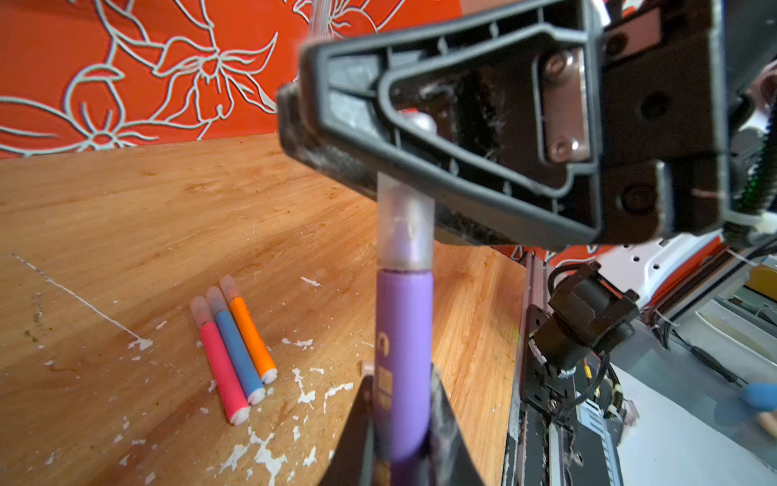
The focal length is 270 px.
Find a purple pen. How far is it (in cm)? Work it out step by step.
Location: (411, 419)
Edge pixels: (376, 328), (432, 329)
Size in pixels = √((432 − 376)² + (329 − 328)²) = 56 px
True size ≈ 1.4 cm
Distance = focal length × true size / size in pixels = 270 × 1.4 / 56 = 6.8 cm
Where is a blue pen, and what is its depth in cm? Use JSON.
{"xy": [249, 378], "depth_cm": 24.8}
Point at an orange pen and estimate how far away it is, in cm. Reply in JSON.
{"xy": [257, 350], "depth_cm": 26.9}
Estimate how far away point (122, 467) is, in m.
0.192
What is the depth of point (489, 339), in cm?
40.5
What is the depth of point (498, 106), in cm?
8.3
